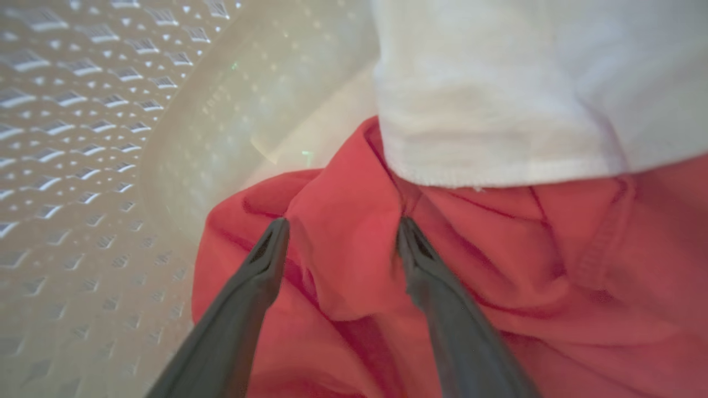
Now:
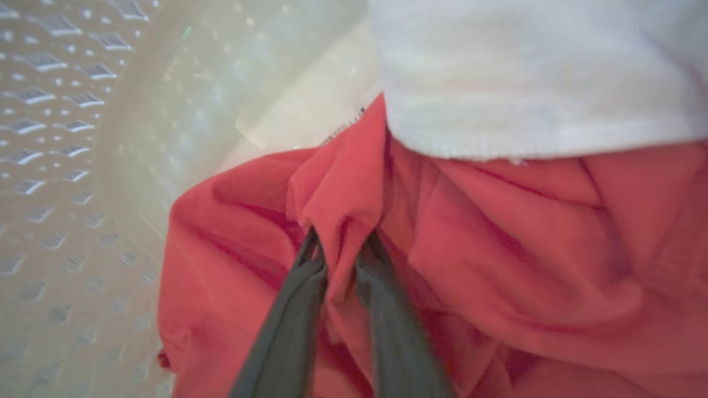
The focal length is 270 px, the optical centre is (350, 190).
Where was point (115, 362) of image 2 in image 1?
[155, 342]
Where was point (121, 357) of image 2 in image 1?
[160, 339]
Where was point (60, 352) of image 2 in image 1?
[111, 333]
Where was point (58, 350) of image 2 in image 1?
[110, 331]
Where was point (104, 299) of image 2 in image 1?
[146, 289]
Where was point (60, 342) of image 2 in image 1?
[112, 324]
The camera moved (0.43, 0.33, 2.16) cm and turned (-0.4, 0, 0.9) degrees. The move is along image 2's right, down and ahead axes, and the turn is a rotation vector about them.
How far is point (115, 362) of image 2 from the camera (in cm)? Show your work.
Match in image 1: (155, 342)
Lens distortion: too large to triangulate
Estimated depth ~ 10.9 cm
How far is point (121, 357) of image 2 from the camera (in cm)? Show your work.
Match in image 1: (160, 339)
Lens distortion: too large to triangulate
Estimated depth ~ 11.2 cm
